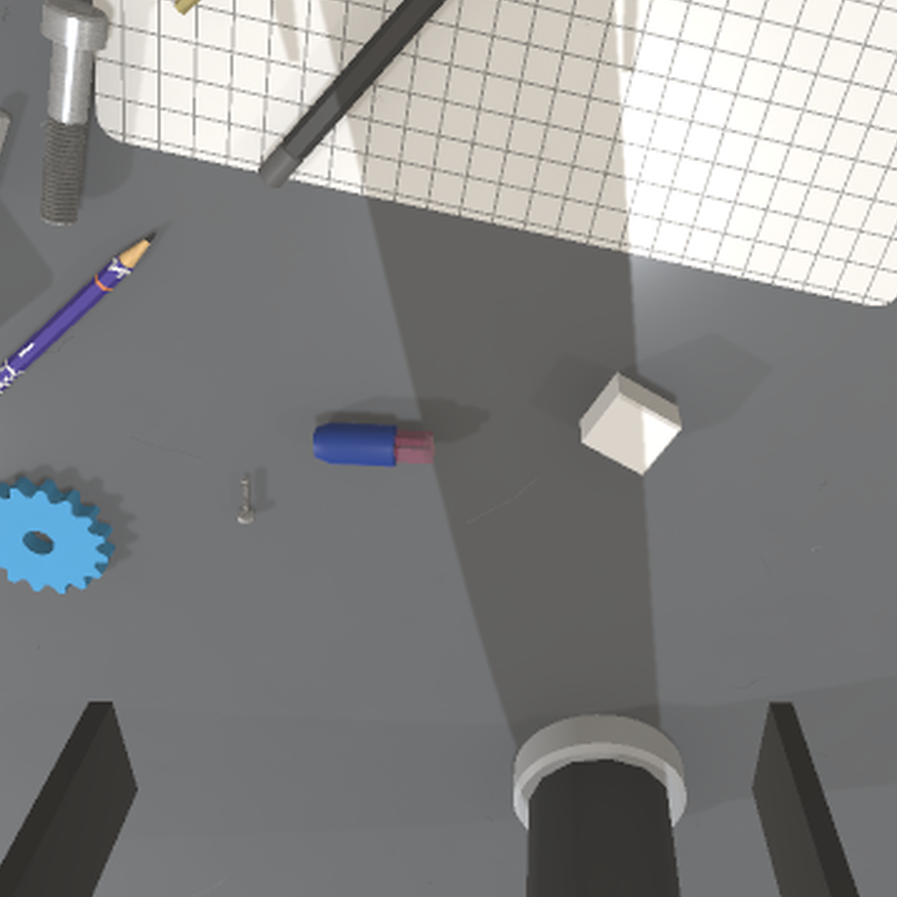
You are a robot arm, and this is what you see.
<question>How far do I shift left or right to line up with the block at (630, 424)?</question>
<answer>0.054 metres right.</answer>
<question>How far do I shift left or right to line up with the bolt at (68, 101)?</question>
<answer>0.134 metres left.</answer>
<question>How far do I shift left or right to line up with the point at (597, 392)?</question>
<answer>0.042 metres right.</answer>
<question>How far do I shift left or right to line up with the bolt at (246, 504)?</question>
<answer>0.107 metres left.</answer>
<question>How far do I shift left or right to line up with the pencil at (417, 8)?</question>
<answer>0.020 metres left.</answer>
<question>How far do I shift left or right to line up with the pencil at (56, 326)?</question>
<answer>0.165 metres left.</answer>
